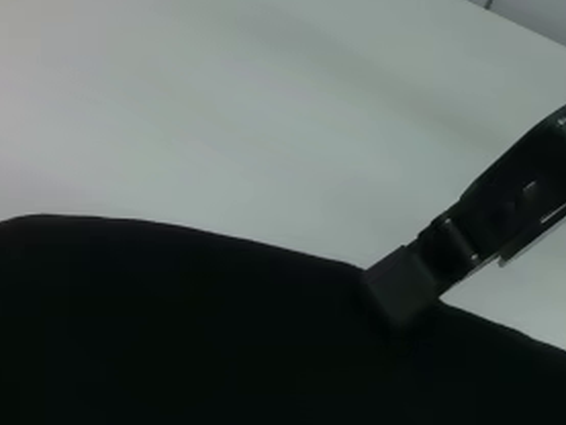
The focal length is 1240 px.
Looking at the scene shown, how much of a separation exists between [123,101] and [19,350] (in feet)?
0.643

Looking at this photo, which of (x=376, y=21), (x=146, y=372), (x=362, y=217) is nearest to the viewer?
(x=146, y=372)

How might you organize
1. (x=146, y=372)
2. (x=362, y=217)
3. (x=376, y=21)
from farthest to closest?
1. (x=376, y=21)
2. (x=362, y=217)
3. (x=146, y=372)

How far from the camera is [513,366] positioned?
1.400ft

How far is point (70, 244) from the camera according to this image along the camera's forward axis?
1.379ft

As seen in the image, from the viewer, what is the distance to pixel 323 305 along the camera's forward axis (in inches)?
16.96

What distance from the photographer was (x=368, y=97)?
0.641 metres

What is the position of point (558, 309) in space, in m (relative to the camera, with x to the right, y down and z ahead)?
(0.115, 0.041, 0.515)

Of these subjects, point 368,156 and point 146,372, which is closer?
point 146,372

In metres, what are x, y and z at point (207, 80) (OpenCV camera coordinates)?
(-0.036, -0.063, 0.592)

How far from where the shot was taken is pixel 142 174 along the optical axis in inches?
19.50

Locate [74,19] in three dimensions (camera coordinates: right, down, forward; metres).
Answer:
(-0.100, -0.093, 0.601)

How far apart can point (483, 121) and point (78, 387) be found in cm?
35.8

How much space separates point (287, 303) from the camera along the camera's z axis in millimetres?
425

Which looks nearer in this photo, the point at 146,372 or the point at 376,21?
the point at 146,372

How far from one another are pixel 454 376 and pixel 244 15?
322 mm

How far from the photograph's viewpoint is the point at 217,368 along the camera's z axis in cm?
38.9

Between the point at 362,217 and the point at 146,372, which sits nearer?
the point at 146,372

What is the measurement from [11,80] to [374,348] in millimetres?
207

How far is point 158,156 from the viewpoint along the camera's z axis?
513 millimetres

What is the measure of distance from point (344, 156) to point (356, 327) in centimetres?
16.1

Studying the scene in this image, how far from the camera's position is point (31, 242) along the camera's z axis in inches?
16.35

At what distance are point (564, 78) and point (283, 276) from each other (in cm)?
39.2
